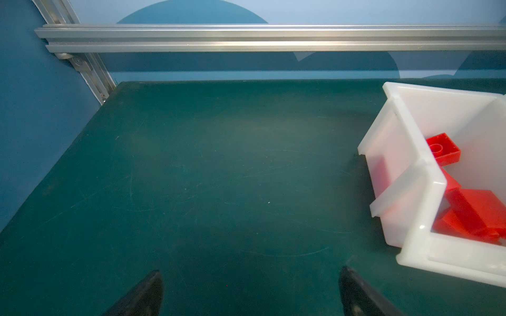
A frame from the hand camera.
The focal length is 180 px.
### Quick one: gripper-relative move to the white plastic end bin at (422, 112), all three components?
I'd say 20.8 cm right, 4.4 cm up and 15.5 cm forward.

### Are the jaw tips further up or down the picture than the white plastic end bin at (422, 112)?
In the picture, the jaw tips appear further down.

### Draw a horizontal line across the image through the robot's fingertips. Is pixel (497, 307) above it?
No.

